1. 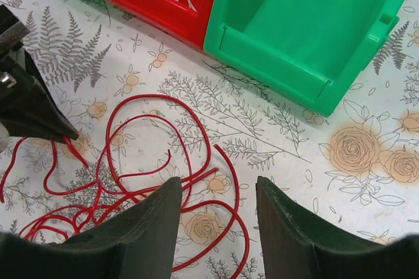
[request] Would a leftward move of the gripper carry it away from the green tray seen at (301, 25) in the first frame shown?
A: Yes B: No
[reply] A
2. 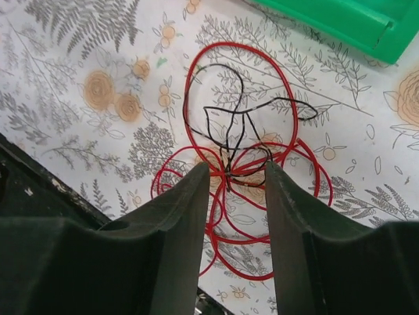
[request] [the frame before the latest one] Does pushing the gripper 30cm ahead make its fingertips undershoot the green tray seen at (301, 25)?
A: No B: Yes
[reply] A
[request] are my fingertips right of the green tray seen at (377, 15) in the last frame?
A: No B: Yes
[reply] A
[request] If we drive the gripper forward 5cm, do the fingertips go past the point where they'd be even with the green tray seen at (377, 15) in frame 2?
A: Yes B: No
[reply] B
